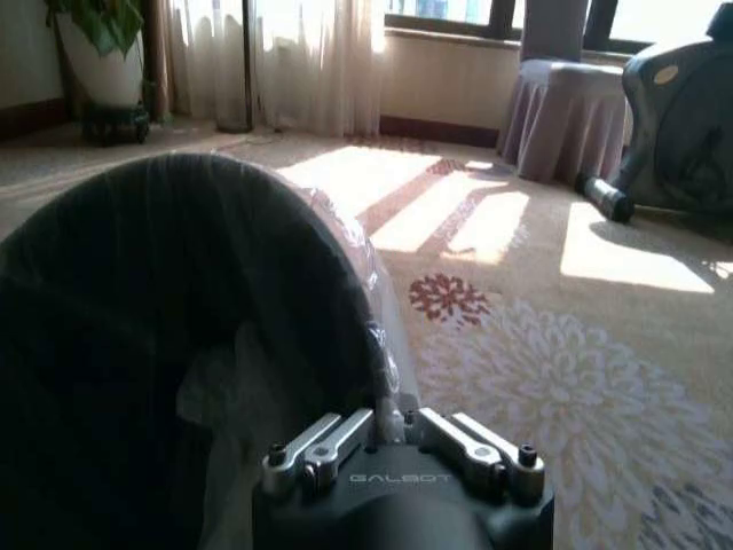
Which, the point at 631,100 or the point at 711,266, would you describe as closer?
the point at 711,266

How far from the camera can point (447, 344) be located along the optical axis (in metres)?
0.830

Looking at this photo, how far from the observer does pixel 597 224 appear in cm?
146.4

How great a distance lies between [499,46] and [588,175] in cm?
85.0

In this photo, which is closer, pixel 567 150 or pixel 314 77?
pixel 567 150

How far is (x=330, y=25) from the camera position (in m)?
2.055

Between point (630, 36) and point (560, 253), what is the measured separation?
69.13 inches

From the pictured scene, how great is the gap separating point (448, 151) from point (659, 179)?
1.009 metres

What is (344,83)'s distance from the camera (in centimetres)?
215.3

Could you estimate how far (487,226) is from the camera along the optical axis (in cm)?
136.2

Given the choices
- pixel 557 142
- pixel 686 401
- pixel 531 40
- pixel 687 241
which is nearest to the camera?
pixel 686 401

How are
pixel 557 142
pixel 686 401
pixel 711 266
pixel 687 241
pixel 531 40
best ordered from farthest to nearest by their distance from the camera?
pixel 531 40 > pixel 557 142 > pixel 687 241 > pixel 711 266 > pixel 686 401

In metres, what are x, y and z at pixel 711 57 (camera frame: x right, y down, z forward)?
(1.300, -0.638, 1.401)

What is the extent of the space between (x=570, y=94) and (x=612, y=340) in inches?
49.08

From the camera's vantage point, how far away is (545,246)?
125.6 cm

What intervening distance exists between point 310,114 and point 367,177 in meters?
0.736

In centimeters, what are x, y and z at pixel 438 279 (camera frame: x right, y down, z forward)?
(19.2, -0.6, 104.5)

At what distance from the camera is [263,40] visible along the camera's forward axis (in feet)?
7.124

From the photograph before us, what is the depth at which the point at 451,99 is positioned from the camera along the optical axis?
7.587 ft

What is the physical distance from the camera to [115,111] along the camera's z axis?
1.781 meters

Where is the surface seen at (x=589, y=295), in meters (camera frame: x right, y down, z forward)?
(0.618, 0.028, 1.038)

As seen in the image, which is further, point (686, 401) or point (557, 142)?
point (557, 142)

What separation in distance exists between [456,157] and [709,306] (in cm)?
129.1
